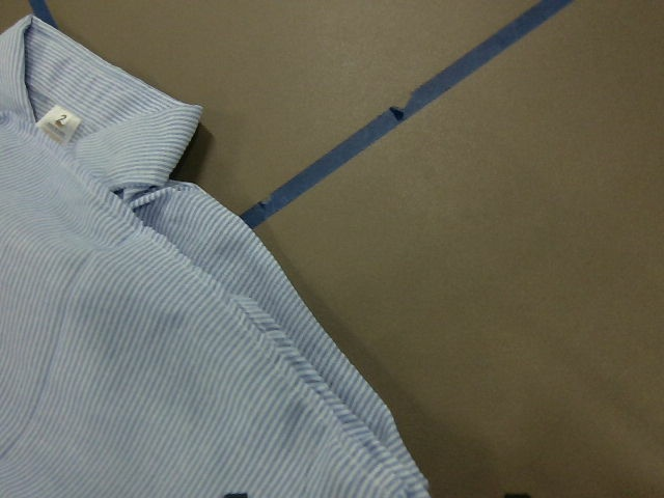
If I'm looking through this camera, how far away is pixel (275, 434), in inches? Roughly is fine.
It's about 7 in away.
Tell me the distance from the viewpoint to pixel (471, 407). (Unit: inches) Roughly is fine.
That's 7 in.
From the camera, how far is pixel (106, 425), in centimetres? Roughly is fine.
Looks like 19 cm.
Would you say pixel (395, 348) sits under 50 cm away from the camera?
yep
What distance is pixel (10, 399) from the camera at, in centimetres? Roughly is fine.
That's 20 cm.
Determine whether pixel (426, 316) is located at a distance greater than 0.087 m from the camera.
yep
